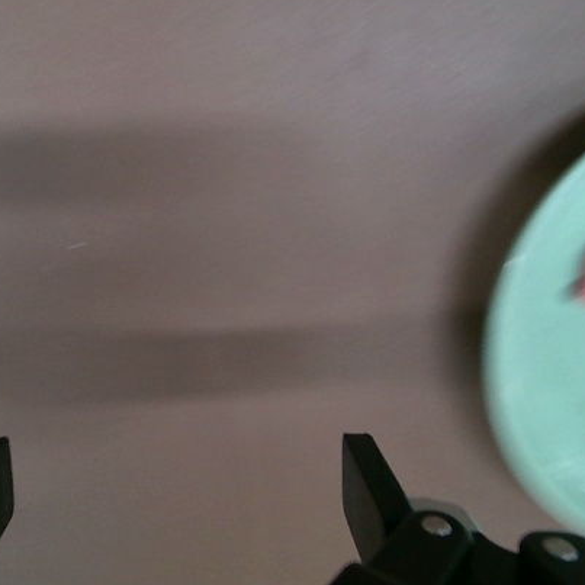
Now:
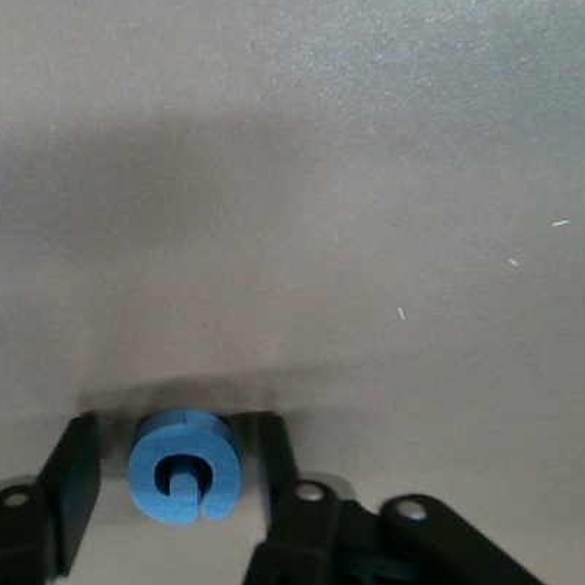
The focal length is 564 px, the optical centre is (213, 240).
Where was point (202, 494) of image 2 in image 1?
out of view
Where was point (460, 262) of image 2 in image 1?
[13, 262]
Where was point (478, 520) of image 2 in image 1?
[41, 434]
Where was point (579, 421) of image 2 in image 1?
[101, 375]
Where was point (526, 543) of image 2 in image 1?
[74, 454]
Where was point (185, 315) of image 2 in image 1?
out of view
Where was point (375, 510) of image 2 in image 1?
on the gripper
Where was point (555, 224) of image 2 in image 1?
[71, 245]
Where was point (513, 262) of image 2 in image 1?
[46, 266]
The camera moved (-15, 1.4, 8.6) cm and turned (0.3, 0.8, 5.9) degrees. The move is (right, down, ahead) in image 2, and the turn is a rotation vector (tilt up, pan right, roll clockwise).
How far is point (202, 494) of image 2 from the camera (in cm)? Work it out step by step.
In image 1: out of view, so can't triangulate
Estimated depth ≈ 15.7 cm
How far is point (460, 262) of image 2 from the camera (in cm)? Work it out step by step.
In image 1: (13, 262)
Lens distortion: small
With the camera's turn undone = (13, 262) rotated by (-0.3, -0.8, -5.9) degrees = (8, 286)
Shift in x = 8 − 460 = -452 px
Pixels from centre = 8 − 213 = -205 px
Depth = (focal length × move right − pixels from centre × move ahead) / shift = (564 × (-15) − (-205) × 8.6) / (-452) = (-8460 − (-1763)) / (-452) = -6697 / (-452) = 14.8 cm
